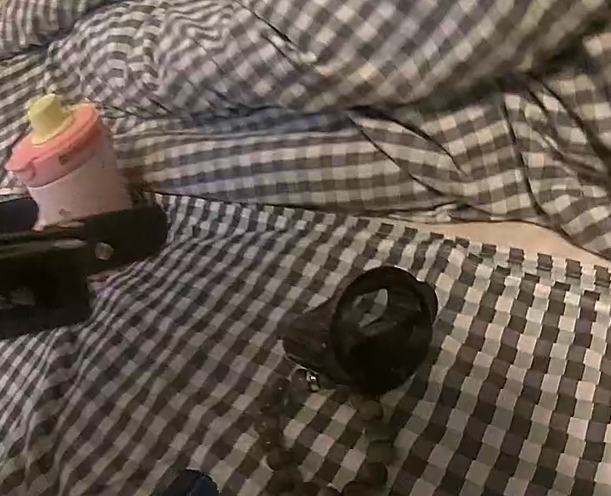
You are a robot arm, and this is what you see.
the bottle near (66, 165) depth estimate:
0.347 m.
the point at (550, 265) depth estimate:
0.266 m.
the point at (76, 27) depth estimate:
0.483 m.
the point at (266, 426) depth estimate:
0.235 m.
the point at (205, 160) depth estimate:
0.402 m.
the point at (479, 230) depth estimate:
0.320 m.
